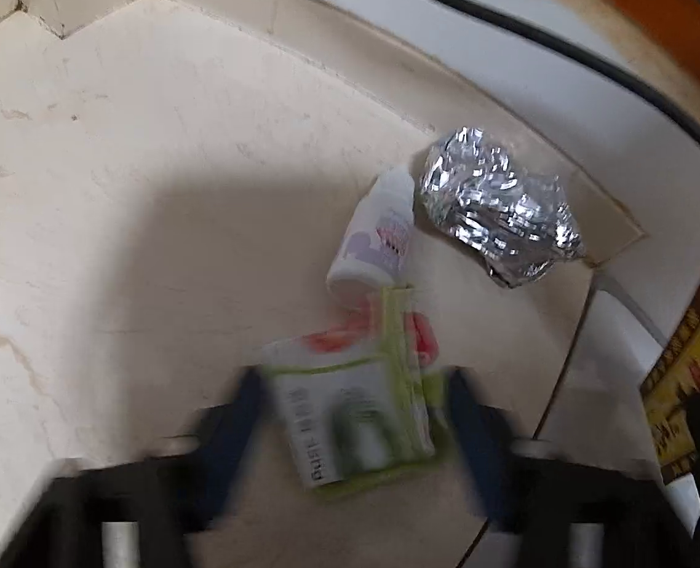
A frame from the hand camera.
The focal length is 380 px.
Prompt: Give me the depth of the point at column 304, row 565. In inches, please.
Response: around 4.3 in

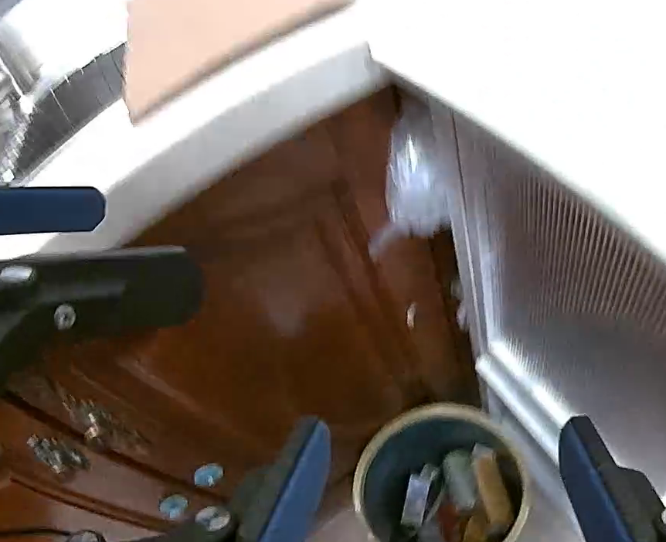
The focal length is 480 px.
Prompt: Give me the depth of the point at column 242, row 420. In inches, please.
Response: around 17.9 in

